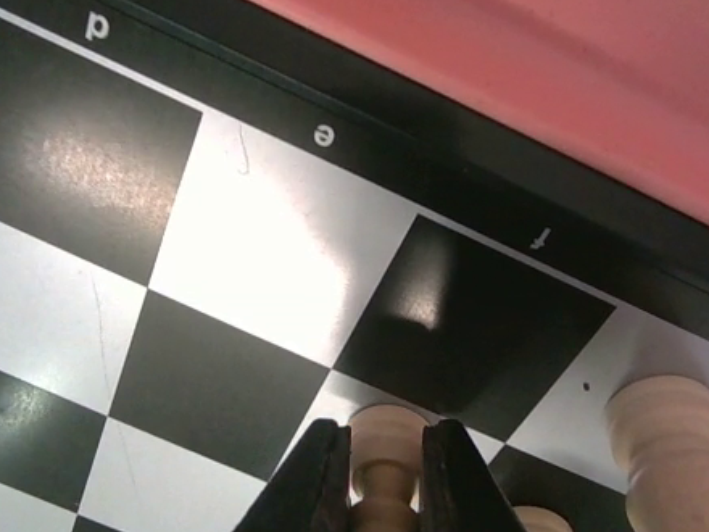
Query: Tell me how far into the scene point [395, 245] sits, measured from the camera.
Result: approx. 8.9 cm
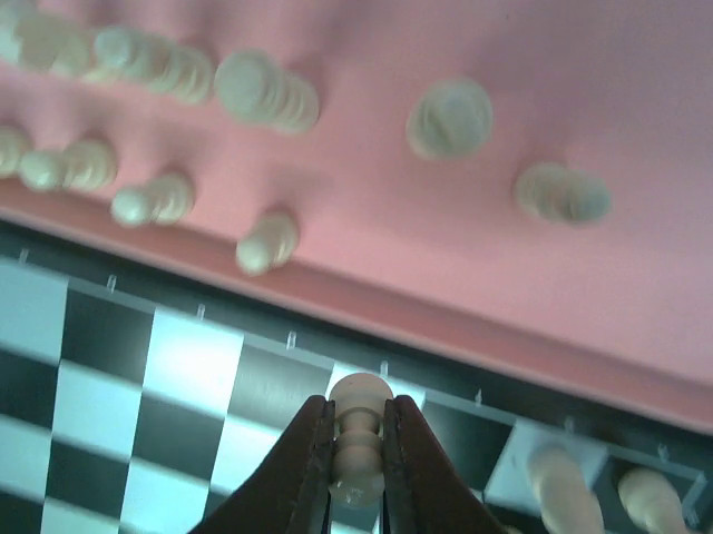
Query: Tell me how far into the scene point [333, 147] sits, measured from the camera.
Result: approx. 14.0 cm
